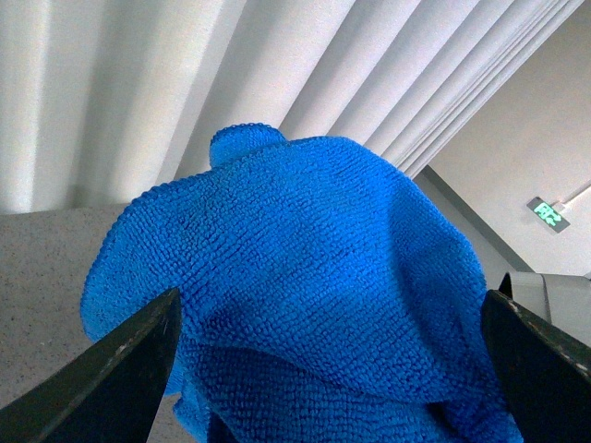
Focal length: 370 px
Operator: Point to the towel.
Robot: <305, 267>
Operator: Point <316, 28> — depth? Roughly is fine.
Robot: Looks like 45 cm.
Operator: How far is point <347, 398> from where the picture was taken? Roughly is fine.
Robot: Estimated at 10 cm.
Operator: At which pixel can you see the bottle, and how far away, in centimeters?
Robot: I can't see the bottle here.
